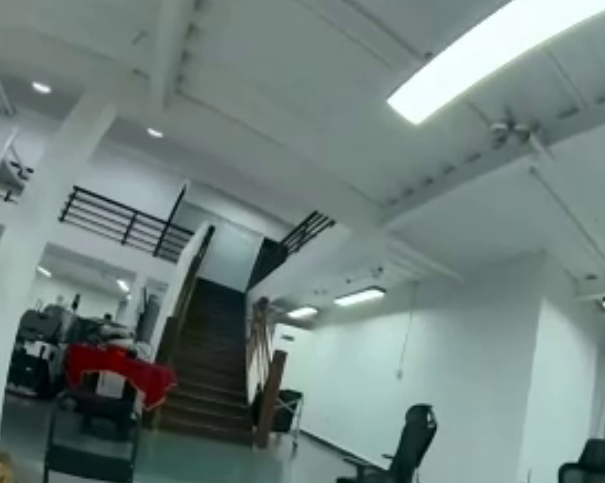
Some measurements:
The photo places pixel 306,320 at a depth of 7.09 meters.
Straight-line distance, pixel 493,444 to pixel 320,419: 3.52 meters.
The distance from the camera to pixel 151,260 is 7.98 meters.
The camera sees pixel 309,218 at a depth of 6.30 meters.
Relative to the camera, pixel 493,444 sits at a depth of 2.10 meters.
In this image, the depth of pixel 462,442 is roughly 2.43 meters.
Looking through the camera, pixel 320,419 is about 5.12 meters away.
